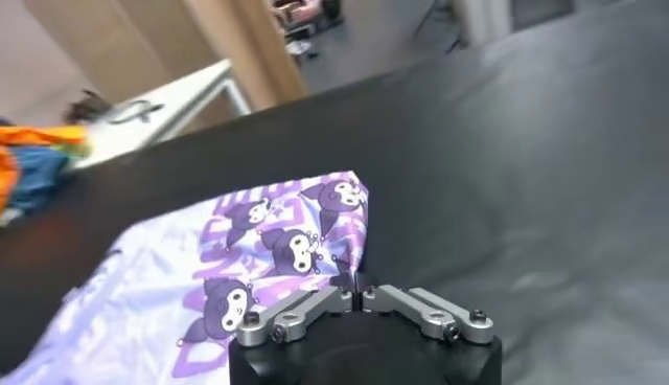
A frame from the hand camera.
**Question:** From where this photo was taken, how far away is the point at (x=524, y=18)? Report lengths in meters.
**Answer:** Its depth is about 2.447 m.

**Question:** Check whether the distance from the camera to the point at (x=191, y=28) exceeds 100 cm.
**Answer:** yes

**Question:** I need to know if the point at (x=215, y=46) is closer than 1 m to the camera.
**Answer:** no

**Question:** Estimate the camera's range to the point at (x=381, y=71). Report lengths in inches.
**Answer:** Roughly 109.4 in.

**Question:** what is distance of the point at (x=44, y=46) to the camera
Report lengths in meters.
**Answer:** The point at (x=44, y=46) sits about 3.085 m away.

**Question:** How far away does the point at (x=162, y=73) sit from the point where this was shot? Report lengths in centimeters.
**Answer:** About 214.7 cm.

